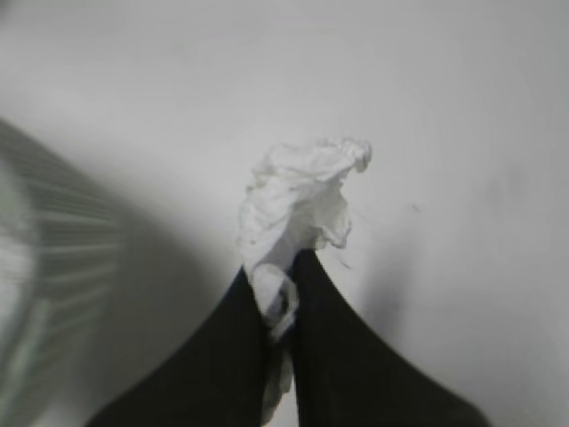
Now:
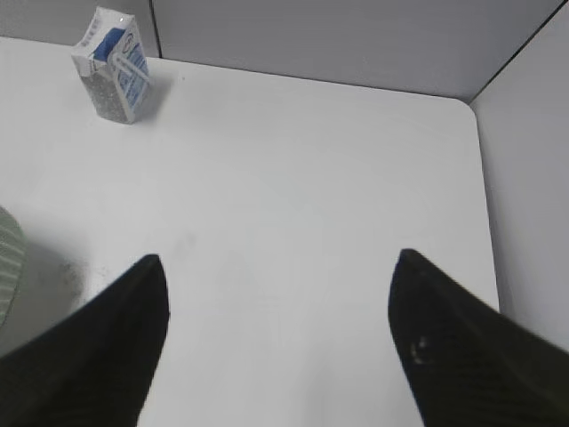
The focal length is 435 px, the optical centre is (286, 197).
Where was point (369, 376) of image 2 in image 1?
out of view
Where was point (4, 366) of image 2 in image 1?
on the gripper
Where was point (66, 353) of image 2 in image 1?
on the gripper
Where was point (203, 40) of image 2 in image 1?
out of view
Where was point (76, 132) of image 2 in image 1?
out of view
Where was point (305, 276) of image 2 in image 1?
out of view
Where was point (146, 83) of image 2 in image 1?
out of view
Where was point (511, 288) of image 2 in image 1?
out of view
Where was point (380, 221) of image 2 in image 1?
out of view
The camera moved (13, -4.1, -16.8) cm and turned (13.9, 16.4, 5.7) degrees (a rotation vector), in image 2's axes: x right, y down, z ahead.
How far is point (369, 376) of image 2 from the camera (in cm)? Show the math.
Same point in image 1: out of view, so can't triangulate
Depth ≈ 42.2 cm
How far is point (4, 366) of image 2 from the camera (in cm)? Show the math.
Same point in image 1: it moves with the camera, so can't triangulate
Depth ≈ 7.0 cm
